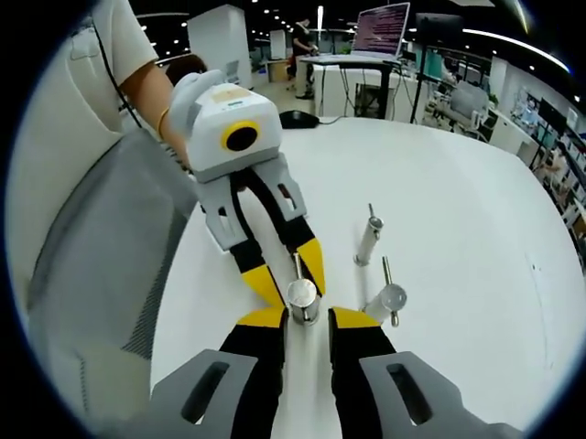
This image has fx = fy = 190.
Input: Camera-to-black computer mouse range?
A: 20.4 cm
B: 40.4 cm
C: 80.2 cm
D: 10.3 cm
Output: B
